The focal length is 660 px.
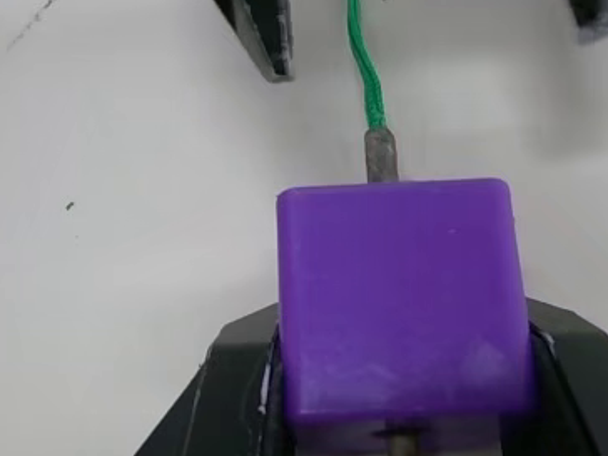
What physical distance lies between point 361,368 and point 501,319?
0.017 metres

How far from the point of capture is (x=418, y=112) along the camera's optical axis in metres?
0.112

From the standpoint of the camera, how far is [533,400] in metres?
0.069

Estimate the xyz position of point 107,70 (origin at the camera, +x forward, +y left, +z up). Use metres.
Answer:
(0.128, 0.037, 0.030)

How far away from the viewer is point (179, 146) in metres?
0.117

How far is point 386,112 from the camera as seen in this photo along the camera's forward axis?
11.2cm

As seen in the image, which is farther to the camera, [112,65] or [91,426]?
[112,65]

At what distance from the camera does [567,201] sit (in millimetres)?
104

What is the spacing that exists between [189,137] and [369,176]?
3.4 cm

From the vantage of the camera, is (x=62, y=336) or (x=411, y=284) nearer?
(x=411, y=284)

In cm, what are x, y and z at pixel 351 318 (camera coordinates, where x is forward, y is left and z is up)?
(7.4, -0.5, -1.0)

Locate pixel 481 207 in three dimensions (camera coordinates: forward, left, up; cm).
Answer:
(7.8, -2.1, 0.2)

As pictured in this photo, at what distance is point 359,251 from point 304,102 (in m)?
0.046

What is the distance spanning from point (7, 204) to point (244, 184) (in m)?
0.043

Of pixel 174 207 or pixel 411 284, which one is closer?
pixel 411 284

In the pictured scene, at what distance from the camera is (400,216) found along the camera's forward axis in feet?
0.258

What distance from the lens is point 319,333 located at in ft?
0.243

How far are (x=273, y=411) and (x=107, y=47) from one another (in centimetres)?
8.9

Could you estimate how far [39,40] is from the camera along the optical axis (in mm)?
134

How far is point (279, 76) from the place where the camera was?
0.295ft
